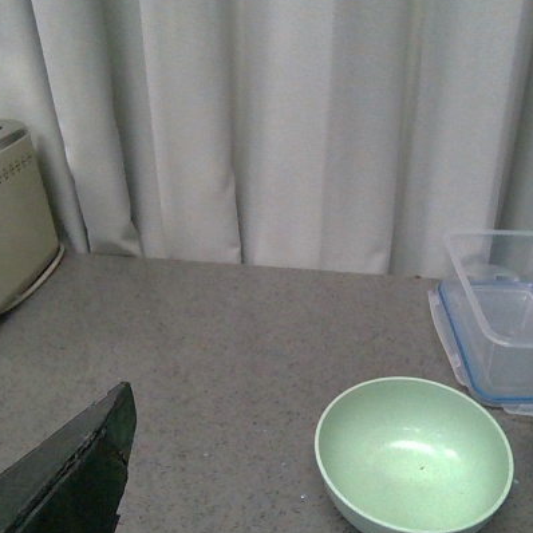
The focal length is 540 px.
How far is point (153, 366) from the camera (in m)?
0.535
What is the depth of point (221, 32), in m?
0.565
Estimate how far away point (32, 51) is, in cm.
60.3
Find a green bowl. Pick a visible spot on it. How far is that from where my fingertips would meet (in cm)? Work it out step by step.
Where the fingertips would meet: at (342, 395), depth ≈ 10.0 cm
Green bowl: at (414, 460), depth ≈ 41.7 cm
Forward = object depth - fingertip depth = 41.7 - 10.0 = 31.7 cm
Right of the fingertips ≈ 8.2 cm
Down from the fingertips ≈ 12.2 cm
Total distance = √(forward² + right² + down²) = √(31.7² + 8.2² + 12.2²) = 34.9 cm
